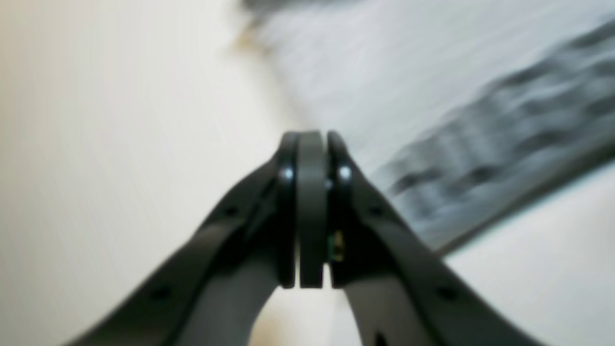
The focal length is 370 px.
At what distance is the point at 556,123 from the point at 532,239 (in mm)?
55

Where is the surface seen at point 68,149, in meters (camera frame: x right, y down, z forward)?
(-0.217, -0.021, 0.335)

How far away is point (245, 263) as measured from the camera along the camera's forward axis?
0.084 meters

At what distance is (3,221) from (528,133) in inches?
16.90

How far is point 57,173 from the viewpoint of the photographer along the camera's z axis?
1.088 feet

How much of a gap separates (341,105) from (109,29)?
0.886 feet

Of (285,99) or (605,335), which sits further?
(285,99)

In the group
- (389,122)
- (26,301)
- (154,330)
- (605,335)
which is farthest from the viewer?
(26,301)

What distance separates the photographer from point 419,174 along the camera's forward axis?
0.636ft

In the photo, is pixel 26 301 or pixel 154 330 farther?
pixel 26 301

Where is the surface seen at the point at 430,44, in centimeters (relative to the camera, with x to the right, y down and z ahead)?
(7.0, -7.3, 20.8)

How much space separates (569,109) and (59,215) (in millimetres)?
368

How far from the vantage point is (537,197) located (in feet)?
0.556

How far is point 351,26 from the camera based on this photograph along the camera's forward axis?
0.234 meters

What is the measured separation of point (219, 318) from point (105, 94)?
0.326m

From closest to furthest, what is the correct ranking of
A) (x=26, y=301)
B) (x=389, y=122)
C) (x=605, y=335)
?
(x=605, y=335) → (x=389, y=122) → (x=26, y=301)

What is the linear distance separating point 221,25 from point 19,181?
0.250 metres

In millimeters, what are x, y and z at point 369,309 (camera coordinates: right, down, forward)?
(14, 31, 85)

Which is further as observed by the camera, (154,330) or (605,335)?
(605,335)

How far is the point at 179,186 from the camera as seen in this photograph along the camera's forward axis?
0.267 meters

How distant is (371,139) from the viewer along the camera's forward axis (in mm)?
212

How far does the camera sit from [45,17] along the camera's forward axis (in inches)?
16.83

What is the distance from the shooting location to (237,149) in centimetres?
25.3
